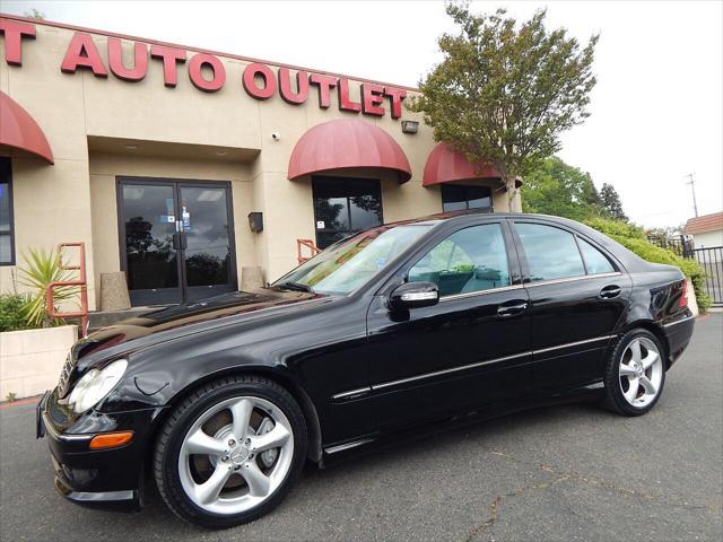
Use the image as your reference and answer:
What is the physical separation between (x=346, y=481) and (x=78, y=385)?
1478mm

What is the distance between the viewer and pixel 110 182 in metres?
9.26

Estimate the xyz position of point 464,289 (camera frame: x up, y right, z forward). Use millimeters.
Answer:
(-117, 646, 2705)

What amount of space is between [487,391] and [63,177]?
8646mm

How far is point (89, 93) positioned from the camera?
8.28 meters

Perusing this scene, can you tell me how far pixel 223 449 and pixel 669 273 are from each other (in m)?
3.69

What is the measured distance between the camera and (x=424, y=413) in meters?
2.48

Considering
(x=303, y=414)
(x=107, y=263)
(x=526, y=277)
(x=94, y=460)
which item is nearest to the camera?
(x=94, y=460)

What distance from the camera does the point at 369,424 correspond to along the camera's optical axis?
92.7 inches

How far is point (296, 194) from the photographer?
1020 centimetres

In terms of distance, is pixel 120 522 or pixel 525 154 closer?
pixel 120 522

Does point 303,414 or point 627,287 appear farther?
point 627,287

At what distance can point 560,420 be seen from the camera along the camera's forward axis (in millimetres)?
3271

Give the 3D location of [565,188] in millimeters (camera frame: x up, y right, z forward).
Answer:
(9913, 24343, 51656)

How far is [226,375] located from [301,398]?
1.34 feet

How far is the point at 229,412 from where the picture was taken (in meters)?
2.12

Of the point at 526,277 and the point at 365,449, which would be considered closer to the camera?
the point at 365,449

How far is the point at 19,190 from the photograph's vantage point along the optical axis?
25.5ft

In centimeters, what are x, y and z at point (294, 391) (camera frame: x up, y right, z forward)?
(-62, -35, 224)

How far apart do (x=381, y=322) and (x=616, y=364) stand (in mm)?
1970

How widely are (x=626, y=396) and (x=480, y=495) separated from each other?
1683 mm

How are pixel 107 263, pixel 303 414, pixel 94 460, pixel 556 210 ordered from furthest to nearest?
1. pixel 556 210
2. pixel 107 263
3. pixel 303 414
4. pixel 94 460

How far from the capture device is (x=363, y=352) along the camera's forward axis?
2326 mm
